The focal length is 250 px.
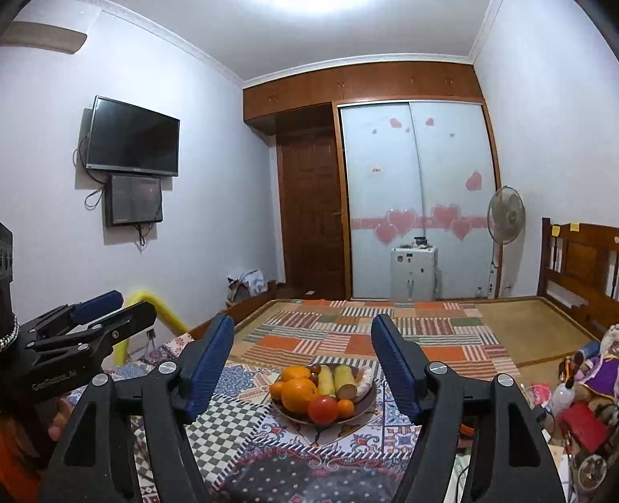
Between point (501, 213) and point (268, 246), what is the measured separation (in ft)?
8.253

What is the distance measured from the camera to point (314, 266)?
3107 millimetres

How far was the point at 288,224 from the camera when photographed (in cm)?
314.6

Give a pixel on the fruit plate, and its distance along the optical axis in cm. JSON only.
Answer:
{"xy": [367, 397], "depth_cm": 38.3}

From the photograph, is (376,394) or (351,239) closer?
(376,394)

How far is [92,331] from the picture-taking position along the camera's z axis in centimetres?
9.9

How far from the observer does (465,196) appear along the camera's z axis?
6.279 feet

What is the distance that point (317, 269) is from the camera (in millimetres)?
3097

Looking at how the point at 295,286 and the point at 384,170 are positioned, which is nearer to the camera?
the point at 384,170

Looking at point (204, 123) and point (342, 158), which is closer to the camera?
point (204, 123)

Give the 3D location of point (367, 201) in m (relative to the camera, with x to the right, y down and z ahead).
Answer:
(0.542, -0.459, 2.239)

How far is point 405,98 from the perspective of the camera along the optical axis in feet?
6.330

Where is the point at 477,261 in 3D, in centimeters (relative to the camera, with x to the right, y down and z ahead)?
(156.2, 8.8, 193.9)

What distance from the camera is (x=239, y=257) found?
2.417 meters

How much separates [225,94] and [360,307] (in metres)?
2.357

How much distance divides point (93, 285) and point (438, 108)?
2987mm

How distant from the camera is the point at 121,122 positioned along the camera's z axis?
982 millimetres

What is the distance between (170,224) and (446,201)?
226.9 cm
